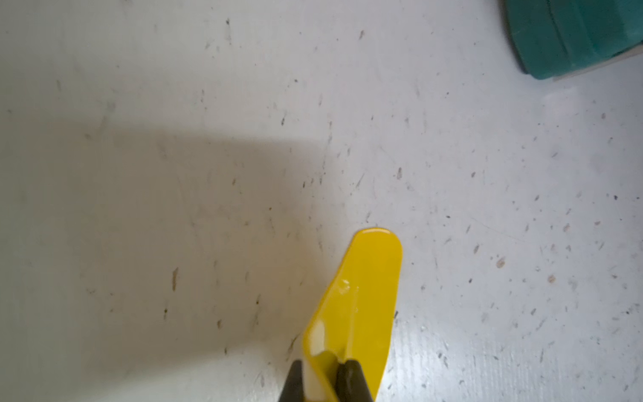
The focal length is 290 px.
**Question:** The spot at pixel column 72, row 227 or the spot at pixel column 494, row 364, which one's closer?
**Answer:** The spot at pixel column 72, row 227

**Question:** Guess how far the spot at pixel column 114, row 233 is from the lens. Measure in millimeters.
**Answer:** Around 106 mm

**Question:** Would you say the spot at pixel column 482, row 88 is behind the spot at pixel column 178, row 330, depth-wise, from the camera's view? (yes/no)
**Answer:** Yes

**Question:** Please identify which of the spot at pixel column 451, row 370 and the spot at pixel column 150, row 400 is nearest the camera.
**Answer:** The spot at pixel column 150, row 400

